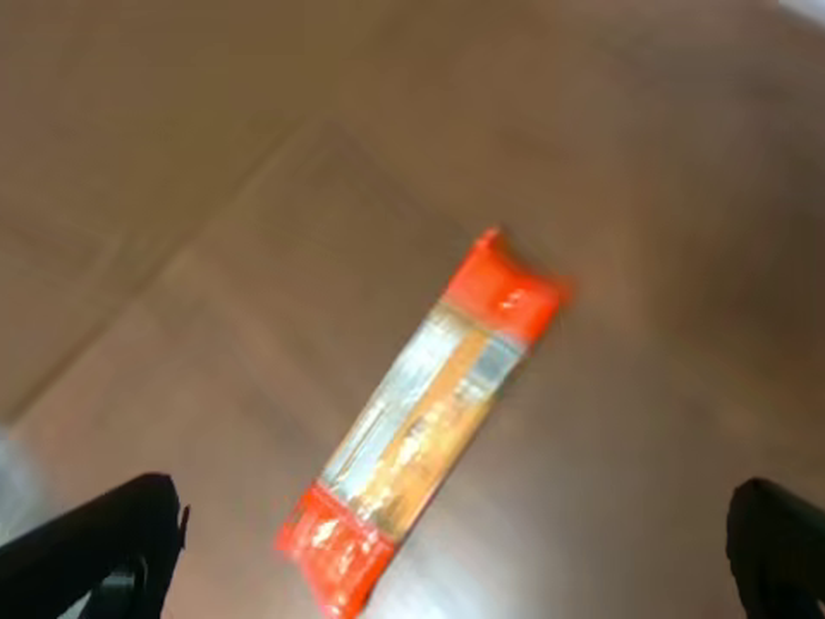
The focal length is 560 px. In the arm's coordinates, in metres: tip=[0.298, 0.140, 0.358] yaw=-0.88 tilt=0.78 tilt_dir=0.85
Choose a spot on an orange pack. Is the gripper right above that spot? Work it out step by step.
Orange pack: pixel (358, 508)
Spot straight below the gripper: (523, 492)
Gap right in the picture ≈ -0.127 m
Gap up in the picture ≈ -0.012 m
Picture right, in the arm's axes = (cos(yaw), sin(yaw)) = (cos(-0.88), sin(-0.88)) = (0.637, -0.771)
Picture up, in the arm's axes = (-sin(yaw), cos(yaw)) = (0.771, 0.637)
Move = gap right × picture right + gap up × picture up = -0.127 × (0.637, -0.771) + (-0.012) × (0.771, 0.637) = (-0.090, 0.090) m
Target = tip + move = (0.298, 0.140) + (-0.090, 0.090) = (0.208, 0.230) m
Distance to move = √((-0.090)² + 0.090²) = 0.127 m
Lined up (within 0.02 m)? 0.127 ≥ 0.02, so no
